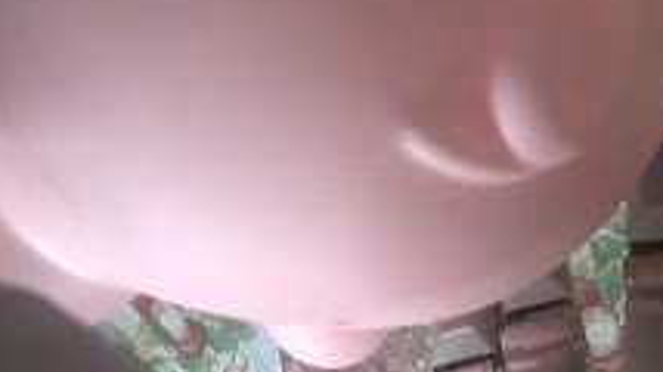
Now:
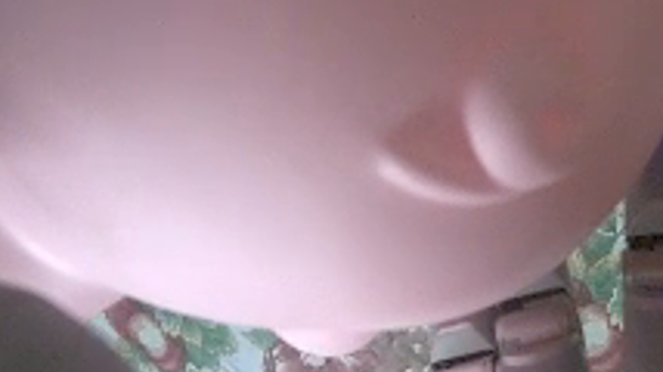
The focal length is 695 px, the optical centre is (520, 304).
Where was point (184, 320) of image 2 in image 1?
[199, 311]
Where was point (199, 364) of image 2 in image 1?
[218, 348]
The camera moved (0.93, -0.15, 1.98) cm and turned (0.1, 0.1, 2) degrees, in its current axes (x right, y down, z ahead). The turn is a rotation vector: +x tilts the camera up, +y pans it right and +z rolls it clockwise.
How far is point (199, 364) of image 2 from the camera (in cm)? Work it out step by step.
In image 1: (218, 348)
Lens distortion: small
Without the rotation = (218, 348) rotated by (-0.1, -0.1, -2) degrees = (218, 360)
Parallax in x = 218 − 199 = 19 px
Pixels from centre = 218 − 520 = -302 px
Depth = (focal length × move right − pixels from centre × move ahead) ÷ parallax = (695 × 0.93 − (-302) × 1.98) ÷ 19 = (646.35 − (-597.96)) ÷ 19 = 1244.31 ÷ 19 = 65.5 cm
